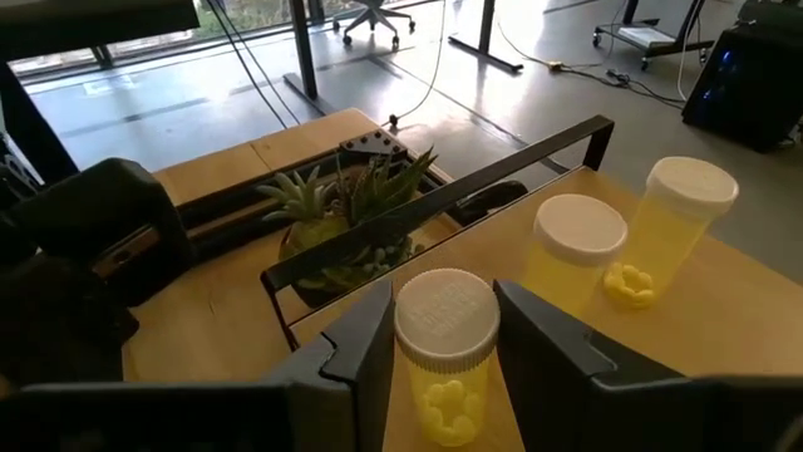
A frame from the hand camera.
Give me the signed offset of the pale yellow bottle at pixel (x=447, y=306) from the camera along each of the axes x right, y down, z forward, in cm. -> [0.9, 1.9, 9.7]
